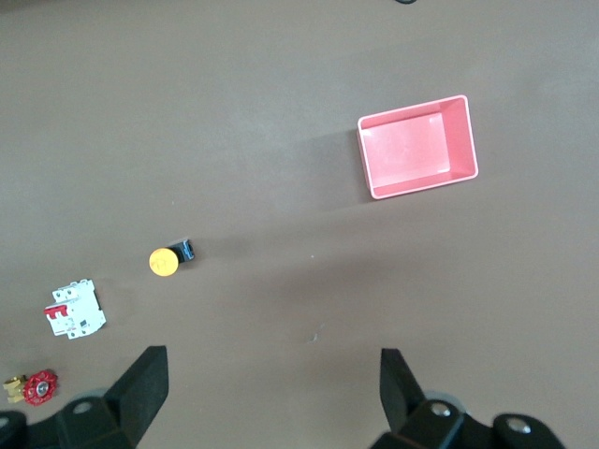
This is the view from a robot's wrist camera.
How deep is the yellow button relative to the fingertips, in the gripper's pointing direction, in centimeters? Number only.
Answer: 33.0
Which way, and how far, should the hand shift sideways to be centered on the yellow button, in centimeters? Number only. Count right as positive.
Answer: -17.5
